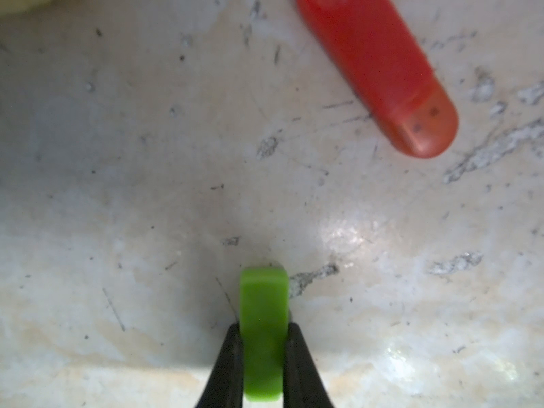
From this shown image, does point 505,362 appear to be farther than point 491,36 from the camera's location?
Yes

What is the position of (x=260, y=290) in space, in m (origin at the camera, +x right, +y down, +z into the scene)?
(-0.004, 0.027, 0.077)

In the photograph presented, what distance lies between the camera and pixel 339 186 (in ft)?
0.245

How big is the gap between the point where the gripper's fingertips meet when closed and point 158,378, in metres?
0.052

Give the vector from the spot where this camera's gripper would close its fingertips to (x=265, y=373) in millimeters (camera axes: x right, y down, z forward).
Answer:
(-2, 4, -17)

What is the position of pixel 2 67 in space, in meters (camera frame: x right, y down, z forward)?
(-0.075, -0.036, 0.063)

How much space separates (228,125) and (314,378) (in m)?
0.072

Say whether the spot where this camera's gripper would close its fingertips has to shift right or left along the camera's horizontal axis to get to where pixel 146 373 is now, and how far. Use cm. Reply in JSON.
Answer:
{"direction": "left", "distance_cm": 5.3}

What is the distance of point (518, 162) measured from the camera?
73 millimetres

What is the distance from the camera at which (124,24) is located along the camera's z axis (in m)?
0.061

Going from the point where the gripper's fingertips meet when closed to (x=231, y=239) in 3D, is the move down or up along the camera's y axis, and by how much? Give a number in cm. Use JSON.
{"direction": "up", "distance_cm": 3.9}

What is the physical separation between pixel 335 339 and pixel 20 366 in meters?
0.130

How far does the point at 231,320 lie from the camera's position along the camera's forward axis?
0.292 ft

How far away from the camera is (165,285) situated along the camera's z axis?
8.4cm

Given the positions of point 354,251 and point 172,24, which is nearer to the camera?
point 172,24

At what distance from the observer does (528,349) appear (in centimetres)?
9.6

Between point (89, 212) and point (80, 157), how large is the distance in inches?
0.67

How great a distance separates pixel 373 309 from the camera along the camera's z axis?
8.9cm

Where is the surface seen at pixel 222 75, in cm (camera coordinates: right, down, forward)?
(-1.4, -3.4, 6.5)

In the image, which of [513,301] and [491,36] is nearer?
[491,36]

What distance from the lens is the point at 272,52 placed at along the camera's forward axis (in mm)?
63

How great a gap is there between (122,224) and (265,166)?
5.2 centimetres

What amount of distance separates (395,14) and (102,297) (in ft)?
0.405

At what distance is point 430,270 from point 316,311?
0.146ft

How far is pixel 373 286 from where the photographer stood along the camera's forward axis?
86 millimetres
